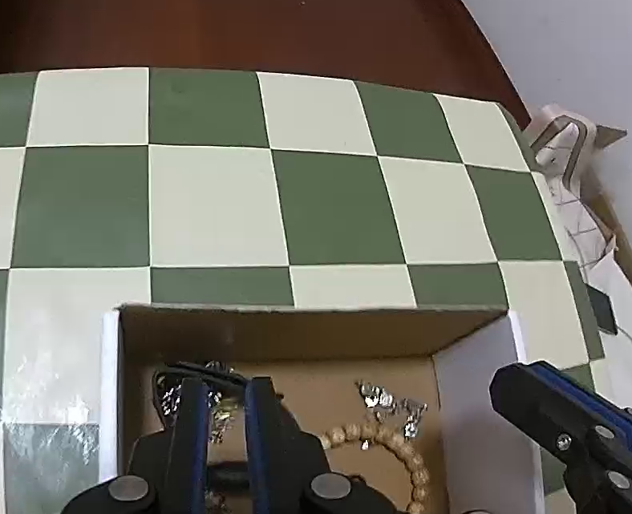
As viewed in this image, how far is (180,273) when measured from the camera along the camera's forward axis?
0.801ft

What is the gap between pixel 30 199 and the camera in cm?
23.2

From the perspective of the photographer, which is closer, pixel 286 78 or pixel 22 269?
pixel 22 269

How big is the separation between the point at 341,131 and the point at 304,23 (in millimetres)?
870

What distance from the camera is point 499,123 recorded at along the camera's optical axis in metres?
0.395

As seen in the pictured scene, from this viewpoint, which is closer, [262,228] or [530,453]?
[530,453]

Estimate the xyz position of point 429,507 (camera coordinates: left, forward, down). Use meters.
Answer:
(-0.066, 0.234, 0.131)

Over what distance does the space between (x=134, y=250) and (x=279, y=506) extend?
0.635 feet

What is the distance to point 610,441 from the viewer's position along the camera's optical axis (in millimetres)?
123

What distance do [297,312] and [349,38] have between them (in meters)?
1.060

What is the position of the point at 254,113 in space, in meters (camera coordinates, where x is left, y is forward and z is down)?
(0.038, 0.307, -0.093)

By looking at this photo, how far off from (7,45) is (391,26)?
3.027ft

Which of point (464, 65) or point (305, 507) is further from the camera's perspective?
point (464, 65)

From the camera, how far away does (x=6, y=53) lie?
0.769 meters

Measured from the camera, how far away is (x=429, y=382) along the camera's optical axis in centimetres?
26.5

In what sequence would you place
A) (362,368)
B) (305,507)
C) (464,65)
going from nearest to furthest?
(305,507) < (362,368) < (464,65)

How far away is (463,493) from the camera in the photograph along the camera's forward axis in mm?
230

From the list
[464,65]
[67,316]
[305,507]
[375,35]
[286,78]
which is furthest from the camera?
[464,65]

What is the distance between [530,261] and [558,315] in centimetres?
4.4

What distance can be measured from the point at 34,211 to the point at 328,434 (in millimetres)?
191

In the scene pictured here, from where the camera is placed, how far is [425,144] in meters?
0.347

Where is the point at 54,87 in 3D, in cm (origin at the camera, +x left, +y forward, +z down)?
(16.2, 26.7, -11.0)

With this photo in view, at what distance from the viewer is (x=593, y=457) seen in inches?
4.78
